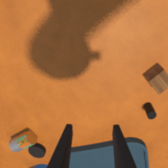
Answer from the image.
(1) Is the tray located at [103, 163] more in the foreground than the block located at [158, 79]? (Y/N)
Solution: N
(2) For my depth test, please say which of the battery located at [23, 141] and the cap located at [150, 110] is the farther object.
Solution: My answer is the battery.
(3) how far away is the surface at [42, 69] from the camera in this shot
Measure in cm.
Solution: The depth is 29.0 cm.
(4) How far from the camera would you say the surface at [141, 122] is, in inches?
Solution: That's 12.7 in.
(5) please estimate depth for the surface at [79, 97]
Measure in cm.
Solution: I'd say 30.8 cm.
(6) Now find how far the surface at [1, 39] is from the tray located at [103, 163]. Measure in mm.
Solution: Approximately 342 mm.
